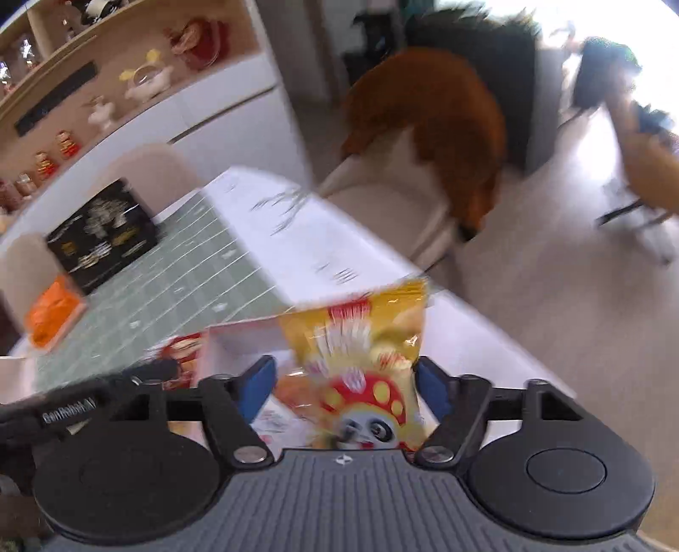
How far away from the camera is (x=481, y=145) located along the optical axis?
2.211ft

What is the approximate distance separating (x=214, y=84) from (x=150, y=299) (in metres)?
1.066

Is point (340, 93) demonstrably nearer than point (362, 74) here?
No

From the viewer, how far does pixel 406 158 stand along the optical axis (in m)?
0.839

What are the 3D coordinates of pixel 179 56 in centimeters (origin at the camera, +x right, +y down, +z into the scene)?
(-76.4, -107.7, 104.1)

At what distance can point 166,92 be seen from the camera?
989 mm

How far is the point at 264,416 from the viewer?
253 mm

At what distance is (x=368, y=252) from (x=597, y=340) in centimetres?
117.7

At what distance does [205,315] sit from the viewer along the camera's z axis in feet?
1.332

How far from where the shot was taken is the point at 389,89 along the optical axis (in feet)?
2.547

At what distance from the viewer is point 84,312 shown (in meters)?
0.483

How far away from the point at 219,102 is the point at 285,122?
1.091 feet

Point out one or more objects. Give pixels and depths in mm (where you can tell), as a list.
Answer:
- counter (178,280): 467 mm
- black box (102,235): 487 mm
- snack bag (365,361)
- orange packet (53,312)

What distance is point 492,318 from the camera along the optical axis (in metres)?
1.160

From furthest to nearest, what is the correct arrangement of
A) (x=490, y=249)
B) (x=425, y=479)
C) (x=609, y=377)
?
(x=490, y=249) → (x=609, y=377) → (x=425, y=479)

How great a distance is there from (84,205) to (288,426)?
551 millimetres

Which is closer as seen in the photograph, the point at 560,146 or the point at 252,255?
the point at 252,255

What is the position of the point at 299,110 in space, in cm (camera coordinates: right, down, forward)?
(-47.2, -190.5, 302.9)
